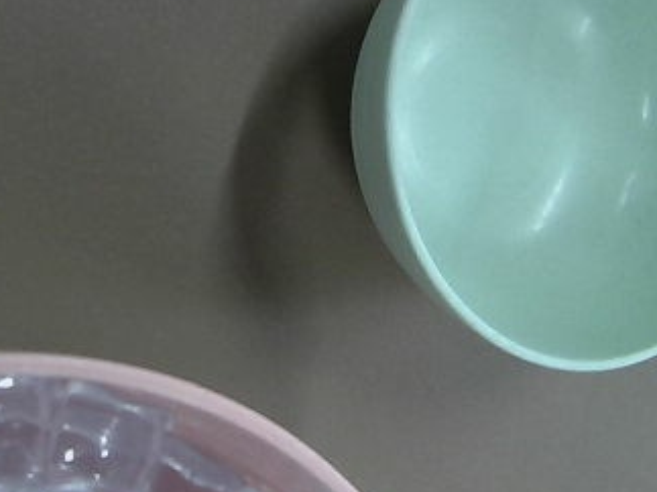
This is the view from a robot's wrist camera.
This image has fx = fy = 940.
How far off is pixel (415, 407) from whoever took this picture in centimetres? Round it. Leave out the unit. 30
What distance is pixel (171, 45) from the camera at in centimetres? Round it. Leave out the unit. 25
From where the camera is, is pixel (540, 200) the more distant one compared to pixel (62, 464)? yes
